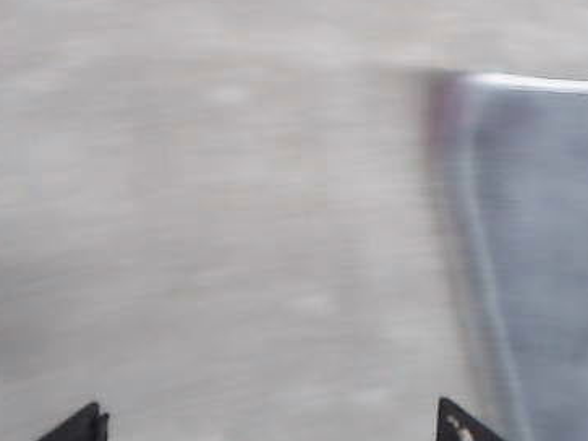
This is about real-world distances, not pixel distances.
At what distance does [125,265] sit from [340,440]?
0.103 meters

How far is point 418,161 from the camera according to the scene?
34.4 centimetres

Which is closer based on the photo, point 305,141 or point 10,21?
point 10,21

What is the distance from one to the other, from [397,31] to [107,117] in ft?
0.538

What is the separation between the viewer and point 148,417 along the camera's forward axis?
0.779 ft

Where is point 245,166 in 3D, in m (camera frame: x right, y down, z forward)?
(-0.019, -0.022, 0.292)

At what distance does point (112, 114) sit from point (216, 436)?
121mm

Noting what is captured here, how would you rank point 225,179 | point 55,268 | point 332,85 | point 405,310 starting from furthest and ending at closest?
1. point 332,85
2. point 405,310
3. point 225,179
4. point 55,268

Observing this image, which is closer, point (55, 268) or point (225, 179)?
point (55, 268)

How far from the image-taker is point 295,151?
1.010 ft

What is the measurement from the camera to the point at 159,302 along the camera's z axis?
25.3 cm

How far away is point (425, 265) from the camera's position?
324 mm

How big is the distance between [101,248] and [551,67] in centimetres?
29.1

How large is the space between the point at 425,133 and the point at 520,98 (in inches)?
3.06

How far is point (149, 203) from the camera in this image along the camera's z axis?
0.867 feet

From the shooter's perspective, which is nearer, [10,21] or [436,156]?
[10,21]

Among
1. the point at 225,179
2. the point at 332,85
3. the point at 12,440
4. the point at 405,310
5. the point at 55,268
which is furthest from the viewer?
the point at 332,85

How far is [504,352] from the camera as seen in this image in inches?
12.98

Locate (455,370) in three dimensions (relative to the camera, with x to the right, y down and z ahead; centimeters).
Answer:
(6.9, 6.4, 31.3)

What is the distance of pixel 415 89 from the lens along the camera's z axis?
0.359 m

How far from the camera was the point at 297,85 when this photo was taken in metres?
0.320

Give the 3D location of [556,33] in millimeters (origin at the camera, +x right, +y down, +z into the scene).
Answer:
(152, -108, 439)

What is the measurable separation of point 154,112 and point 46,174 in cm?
5.0
